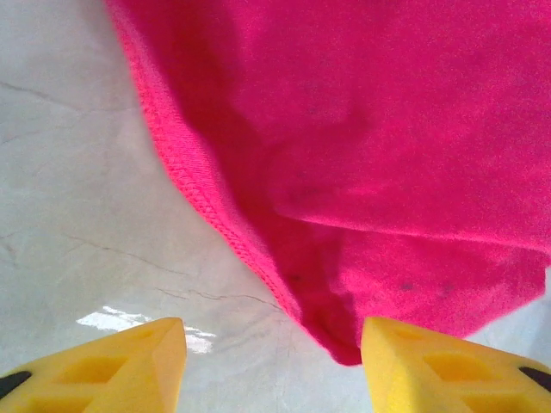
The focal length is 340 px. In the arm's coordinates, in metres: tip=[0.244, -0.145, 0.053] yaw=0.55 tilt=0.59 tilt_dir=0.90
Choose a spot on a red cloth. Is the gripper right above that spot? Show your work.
Red cloth: pixel (360, 142)
Where the gripper would land: (221, 286)
Offset right in the picture ~ 0.039 m
Offset up in the picture ~ 0.050 m
Picture right, in the arm's axes = (cos(yaw), sin(yaw)) = (cos(0.55), sin(0.55)) = (0.853, 0.523)
Picture up, in the arm's axes = (-sin(yaw), cos(yaw)) = (-0.523, 0.853)
Move = offset right * picture right + offset up * picture up = 0.039 * (0.853, 0.523) + 0.050 * (-0.523, 0.853) = (0.007, 0.063) m
Target = tip + move = (0.244, -0.145) + (0.007, 0.063) = (0.251, -0.082) m
Length of the move = sqrt(0.007**2 + 0.063**2) = 0.063 m
Lined up (within 0.02 m)? 0.063 >= 0.02, so no
